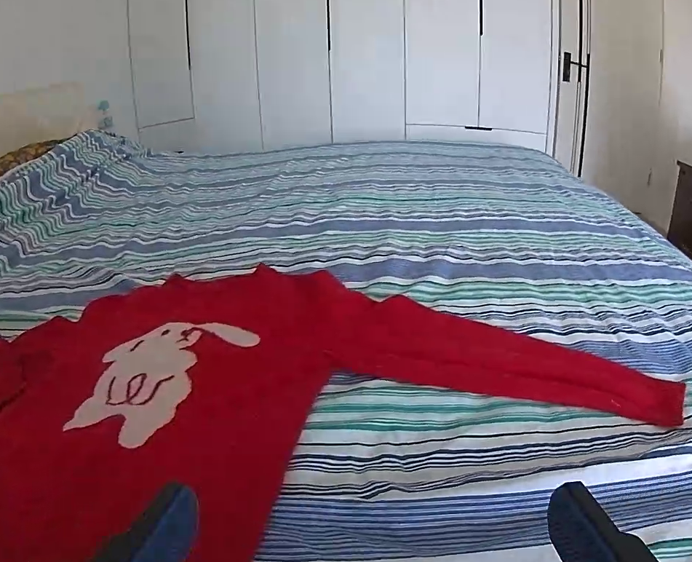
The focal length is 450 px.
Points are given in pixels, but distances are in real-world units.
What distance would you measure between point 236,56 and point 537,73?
1.613 metres

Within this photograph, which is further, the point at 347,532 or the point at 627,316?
the point at 627,316

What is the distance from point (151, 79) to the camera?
2.281m

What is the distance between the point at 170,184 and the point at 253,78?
1.258 meters

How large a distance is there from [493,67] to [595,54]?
78.9 cm

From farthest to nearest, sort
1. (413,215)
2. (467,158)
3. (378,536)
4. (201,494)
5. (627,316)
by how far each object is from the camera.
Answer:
(467,158)
(413,215)
(627,316)
(201,494)
(378,536)

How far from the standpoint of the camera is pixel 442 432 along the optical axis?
32.6cm

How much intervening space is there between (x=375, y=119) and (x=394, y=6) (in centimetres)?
65.2

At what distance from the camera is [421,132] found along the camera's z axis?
2.323 metres

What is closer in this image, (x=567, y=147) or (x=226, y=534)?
(x=226, y=534)

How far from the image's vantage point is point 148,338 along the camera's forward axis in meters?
0.491

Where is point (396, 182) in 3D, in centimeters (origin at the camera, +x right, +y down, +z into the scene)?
(12.0, -24.1, 106.5)

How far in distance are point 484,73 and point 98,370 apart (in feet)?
7.642

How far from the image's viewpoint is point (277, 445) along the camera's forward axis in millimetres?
318

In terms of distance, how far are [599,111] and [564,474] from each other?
2834mm

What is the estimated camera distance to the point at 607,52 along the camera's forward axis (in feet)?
7.212

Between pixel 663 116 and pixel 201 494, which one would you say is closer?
pixel 201 494

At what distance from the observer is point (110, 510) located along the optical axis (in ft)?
0.841

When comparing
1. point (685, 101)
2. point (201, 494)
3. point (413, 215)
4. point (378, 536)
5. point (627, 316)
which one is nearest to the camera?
point (378, 536)

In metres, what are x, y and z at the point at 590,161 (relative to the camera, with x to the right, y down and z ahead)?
(1.534, -0.833, 2.513)

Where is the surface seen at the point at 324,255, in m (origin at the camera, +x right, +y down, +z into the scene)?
(-0.032, -0.039, 0.665)

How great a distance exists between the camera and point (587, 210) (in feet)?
2.859

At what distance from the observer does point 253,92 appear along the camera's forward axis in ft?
7.553
